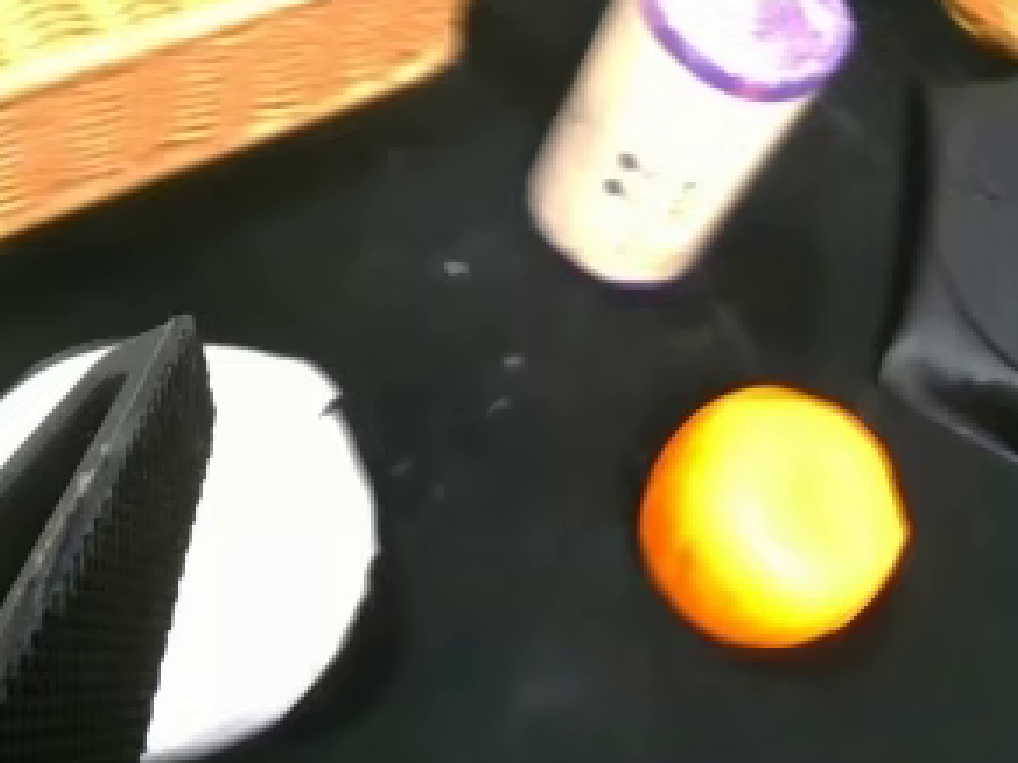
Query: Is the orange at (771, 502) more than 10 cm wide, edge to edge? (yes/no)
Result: no
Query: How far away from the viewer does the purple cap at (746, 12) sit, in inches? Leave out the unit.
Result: 11.9
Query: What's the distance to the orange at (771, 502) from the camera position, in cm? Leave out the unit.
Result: 31.2
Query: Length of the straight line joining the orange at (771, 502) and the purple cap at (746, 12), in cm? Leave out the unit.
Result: 13.3
